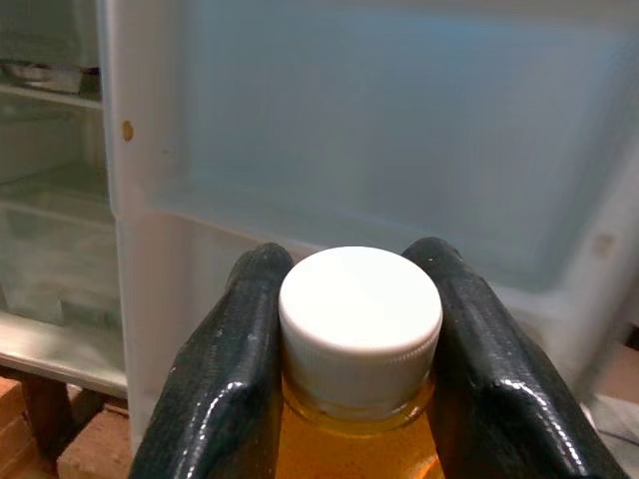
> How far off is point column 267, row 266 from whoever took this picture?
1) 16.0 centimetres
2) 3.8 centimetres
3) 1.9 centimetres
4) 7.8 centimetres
4)
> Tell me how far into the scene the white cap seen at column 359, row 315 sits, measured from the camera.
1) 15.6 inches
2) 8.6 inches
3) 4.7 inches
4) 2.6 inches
4)
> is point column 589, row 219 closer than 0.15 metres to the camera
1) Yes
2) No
2)
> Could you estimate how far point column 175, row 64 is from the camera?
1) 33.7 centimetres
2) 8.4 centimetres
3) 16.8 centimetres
1)
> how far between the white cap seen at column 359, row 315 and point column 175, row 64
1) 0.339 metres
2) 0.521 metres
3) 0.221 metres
1)
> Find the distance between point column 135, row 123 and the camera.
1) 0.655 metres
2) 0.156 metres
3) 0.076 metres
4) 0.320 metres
4)
